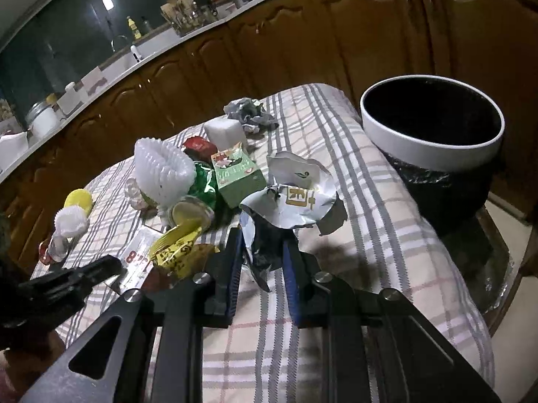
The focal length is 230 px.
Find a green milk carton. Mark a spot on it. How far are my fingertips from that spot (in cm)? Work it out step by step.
Where the fingertips would meet: pixel (259, 238), depth ≈ 12.9 cm
Green milk carton: pixel (240, 177), depth ≈ 23.4 cm
Ahead = object depth − fingertip depth = 23.4 − 12.9 = 10.5 cm
Right of the fingertips ≈ -1.9 cm
Down from the fingertips ≈ -3.4 cm
Total distance = √(ahead² + right² + down²) = √(10.5² + (-1.9)² + (-3.4)²) = 11.2 cm
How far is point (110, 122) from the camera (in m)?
1.236
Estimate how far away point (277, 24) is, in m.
0.909
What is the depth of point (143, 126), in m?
1.350
